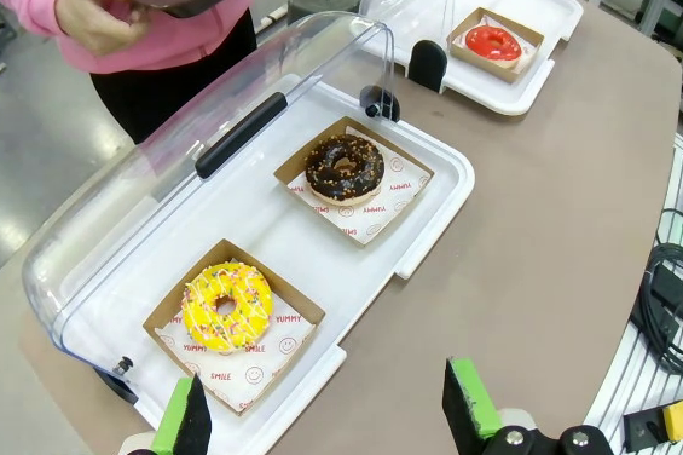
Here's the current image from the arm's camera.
If the dark chocolate donut at (341, 183) is pushed straight away from the red-glazed donut at (491, 42), which way does the dark chocolate donut at (341, 183) slide in the image, right or left? Format: JSON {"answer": "left"}
In the camera image, the yellow-iced donut at (223, 284) is present on which side of the red-glazed donut at (491, 42): left or right? Format: JSON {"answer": "left"}
If the dark chocolate donut at (341, 183) were turned to face away from the yellow-iced donut at (223, 284), which way would it face in the image, right or left? Format: JSON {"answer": "right"}
